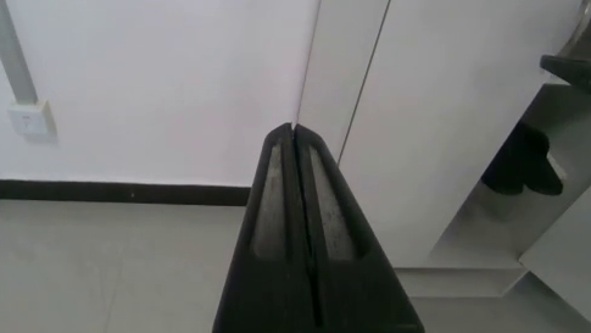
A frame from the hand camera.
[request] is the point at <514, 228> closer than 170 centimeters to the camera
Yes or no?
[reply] Yes
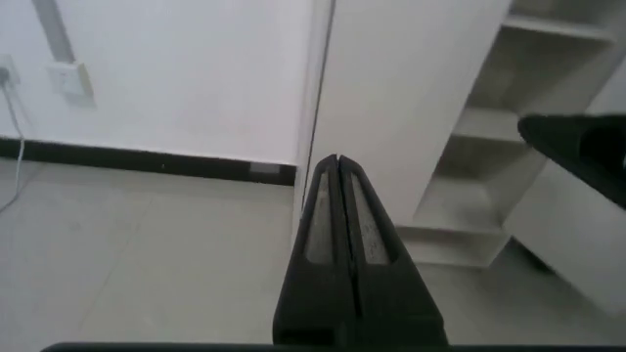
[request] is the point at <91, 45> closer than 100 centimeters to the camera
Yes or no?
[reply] Yes
